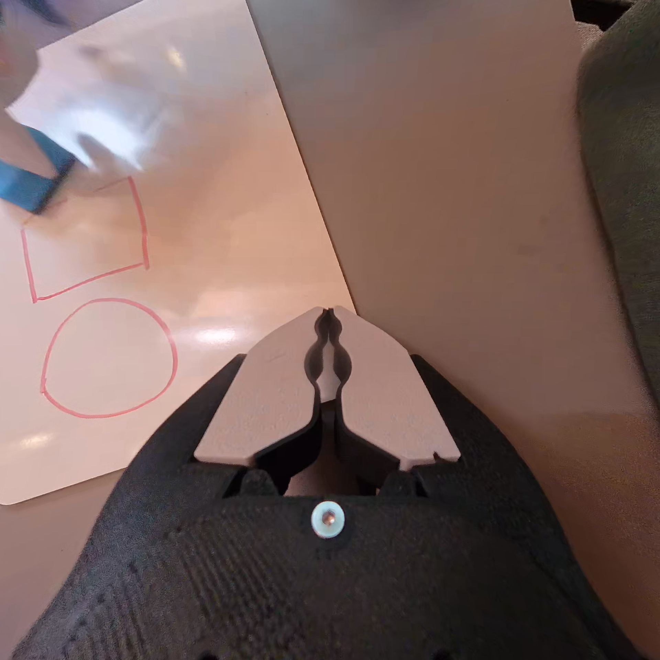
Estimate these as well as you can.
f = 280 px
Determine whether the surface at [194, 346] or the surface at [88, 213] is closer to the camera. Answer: surface at [194, 346]
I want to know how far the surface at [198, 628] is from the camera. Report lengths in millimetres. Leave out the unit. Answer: 38
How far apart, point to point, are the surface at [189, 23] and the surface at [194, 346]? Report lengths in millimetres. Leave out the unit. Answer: 238
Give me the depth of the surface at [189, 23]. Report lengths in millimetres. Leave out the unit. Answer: 201
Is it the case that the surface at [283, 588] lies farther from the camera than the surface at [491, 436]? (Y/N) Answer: N
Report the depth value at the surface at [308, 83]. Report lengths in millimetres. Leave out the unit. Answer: 179
